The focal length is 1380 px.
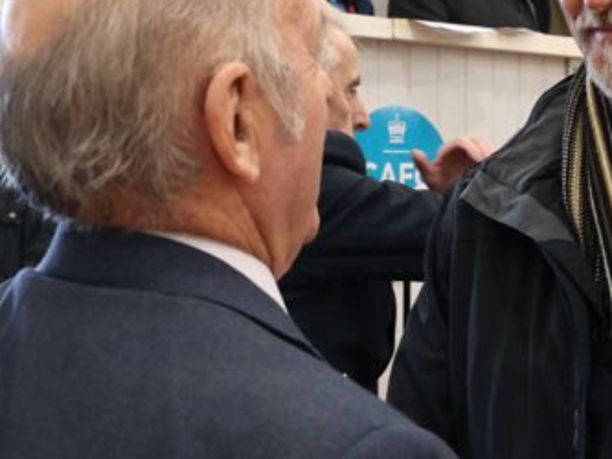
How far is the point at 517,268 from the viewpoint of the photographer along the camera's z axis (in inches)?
65.0

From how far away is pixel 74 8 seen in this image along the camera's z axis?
3.16 ft

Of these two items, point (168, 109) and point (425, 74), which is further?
point (425, 74)

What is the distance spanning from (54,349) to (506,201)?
806 mm

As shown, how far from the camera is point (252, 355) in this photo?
3.01 feet

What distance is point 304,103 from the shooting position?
3.38ft

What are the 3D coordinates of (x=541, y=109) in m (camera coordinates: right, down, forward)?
(0.32, -0.16, 1.85)

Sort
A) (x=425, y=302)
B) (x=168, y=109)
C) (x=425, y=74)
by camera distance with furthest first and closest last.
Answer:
(x=425, y=74) → (x=425, y=302) → (x=168, y=109)

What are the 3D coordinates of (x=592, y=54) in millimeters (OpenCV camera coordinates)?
(346, -212, 1653)

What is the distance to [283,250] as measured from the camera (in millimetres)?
1062

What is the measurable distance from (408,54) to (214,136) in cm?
317

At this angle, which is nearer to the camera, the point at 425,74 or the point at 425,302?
the point at 425,302

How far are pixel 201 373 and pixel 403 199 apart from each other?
6.30 ft

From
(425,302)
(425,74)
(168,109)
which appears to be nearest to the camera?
(168,109)

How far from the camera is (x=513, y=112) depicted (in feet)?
14.2

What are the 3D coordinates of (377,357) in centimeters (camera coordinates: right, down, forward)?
(16, 28, 301)

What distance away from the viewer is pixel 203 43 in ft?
3.13

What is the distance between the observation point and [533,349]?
62.9 inches

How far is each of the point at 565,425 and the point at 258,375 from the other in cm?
75

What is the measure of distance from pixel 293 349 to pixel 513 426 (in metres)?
0.72

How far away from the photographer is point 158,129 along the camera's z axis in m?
0.95

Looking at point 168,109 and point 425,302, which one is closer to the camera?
point 168,109

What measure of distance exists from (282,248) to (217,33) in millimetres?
186
